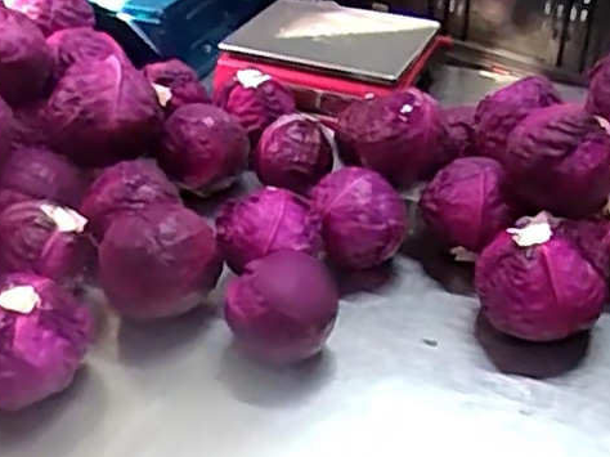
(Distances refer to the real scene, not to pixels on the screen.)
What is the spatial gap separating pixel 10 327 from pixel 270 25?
74.8 cm

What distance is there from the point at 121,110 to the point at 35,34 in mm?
178

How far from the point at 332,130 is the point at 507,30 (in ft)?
1.567

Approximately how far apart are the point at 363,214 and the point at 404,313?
0.123 meters

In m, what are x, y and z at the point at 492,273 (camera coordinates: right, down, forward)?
(0.199, 0.048, 0.845)

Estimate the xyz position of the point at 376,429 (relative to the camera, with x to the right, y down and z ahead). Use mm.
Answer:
(71, 198, 797)

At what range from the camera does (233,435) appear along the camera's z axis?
80.4cm

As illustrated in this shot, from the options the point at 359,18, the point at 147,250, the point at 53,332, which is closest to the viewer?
the point at 53,332

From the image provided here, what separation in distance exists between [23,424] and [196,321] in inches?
8.11

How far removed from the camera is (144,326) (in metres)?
0.915

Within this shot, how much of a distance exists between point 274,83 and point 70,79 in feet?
1.025

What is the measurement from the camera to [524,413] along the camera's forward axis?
79.1 centimetres

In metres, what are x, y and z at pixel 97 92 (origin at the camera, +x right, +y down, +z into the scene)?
(-0.253, -0.167, 1.002)

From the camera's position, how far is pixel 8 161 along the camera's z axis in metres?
0.978

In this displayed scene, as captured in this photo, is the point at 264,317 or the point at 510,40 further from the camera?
the point at 510,40

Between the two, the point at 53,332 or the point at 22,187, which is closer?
the point at 53,332

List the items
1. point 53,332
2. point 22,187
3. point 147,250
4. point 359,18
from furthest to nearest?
point 359,18 > point 22,187 > point 147,250 > point 53,332

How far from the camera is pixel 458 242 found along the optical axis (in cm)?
94.0

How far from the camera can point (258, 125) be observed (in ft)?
3.592

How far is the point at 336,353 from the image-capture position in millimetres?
887

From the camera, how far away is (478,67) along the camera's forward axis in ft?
4.741

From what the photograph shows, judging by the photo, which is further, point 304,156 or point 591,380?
point 304,156

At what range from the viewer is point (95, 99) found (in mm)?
994
